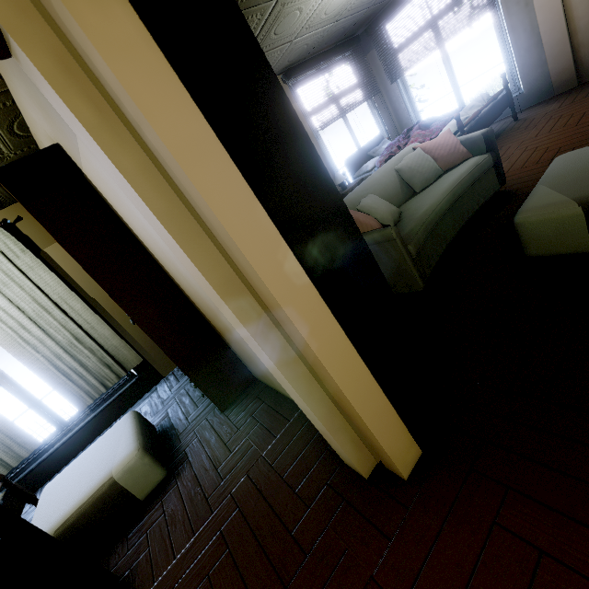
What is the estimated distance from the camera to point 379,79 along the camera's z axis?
21.5 feet

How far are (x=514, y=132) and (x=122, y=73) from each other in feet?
18.7

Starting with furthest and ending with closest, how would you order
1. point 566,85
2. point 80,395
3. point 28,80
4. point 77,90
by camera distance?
point 566,85, point 80,395, point 28,80, point 77,90

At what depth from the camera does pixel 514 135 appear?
14.3ft

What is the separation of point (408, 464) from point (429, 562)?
34cm

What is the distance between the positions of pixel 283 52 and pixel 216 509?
18.5 feet

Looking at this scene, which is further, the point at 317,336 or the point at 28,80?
the point at 28,80

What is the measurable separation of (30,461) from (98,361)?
4.44 feet

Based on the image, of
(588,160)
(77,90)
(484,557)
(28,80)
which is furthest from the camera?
(588,160)

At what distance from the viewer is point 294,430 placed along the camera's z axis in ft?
6.63

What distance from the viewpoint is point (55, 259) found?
367cm

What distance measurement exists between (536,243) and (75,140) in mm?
2854

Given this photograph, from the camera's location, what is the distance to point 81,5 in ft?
2.31

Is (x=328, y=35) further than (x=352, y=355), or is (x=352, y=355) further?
(x=328, y=35)

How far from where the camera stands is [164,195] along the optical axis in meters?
0.97

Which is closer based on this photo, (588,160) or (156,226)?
(156,226)

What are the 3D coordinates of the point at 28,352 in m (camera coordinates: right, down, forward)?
(-3.12, 0.68, 3.45)

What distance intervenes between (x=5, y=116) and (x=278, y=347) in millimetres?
2698

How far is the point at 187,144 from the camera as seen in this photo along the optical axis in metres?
0.83

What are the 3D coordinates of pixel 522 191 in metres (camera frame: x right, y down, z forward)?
(2.26, -1.02, 2.92)

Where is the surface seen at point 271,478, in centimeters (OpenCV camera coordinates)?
(-14, 112, 180)

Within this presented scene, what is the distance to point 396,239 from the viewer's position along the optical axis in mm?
2199

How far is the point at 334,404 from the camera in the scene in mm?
1352
